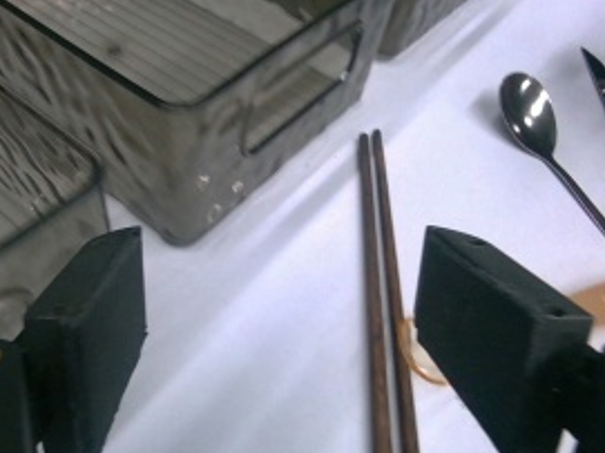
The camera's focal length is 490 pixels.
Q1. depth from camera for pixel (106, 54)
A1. About 272 millimetres

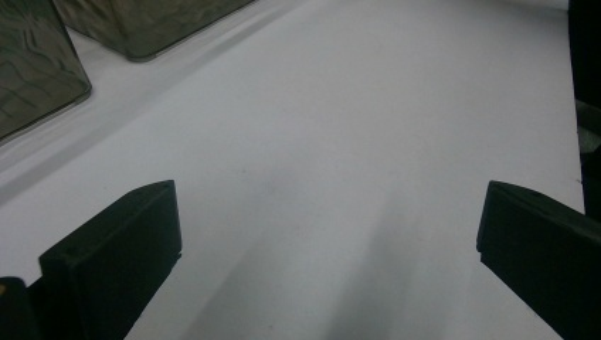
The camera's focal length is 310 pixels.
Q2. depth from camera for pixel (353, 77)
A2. About 216 millimetres

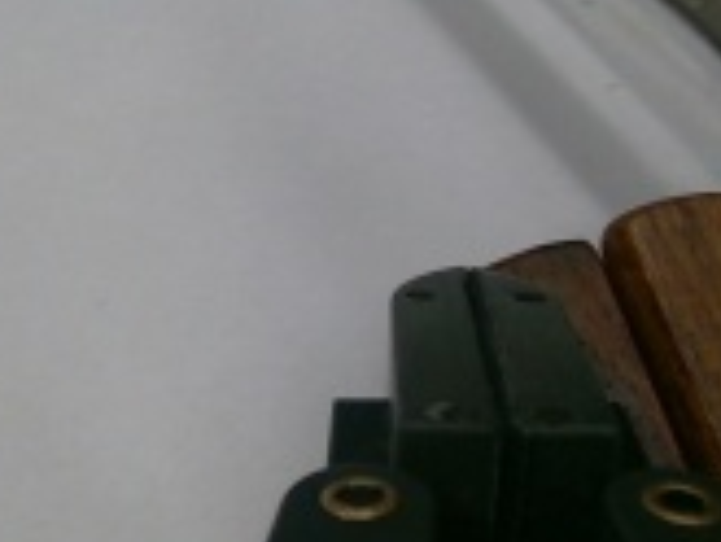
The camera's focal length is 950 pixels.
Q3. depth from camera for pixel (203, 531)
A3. About 107 millimetres

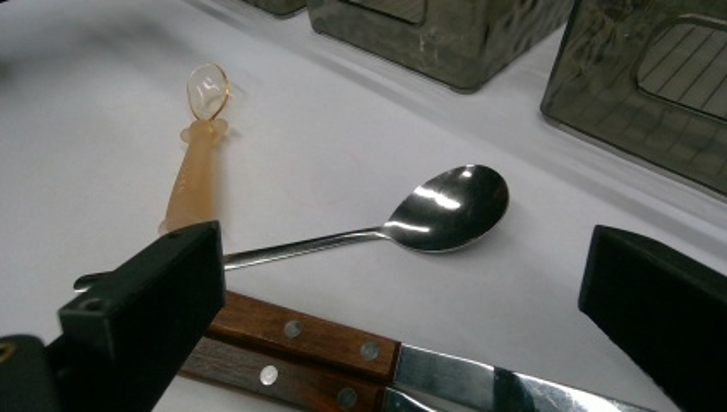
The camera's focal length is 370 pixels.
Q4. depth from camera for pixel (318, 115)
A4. About 217 millimetres

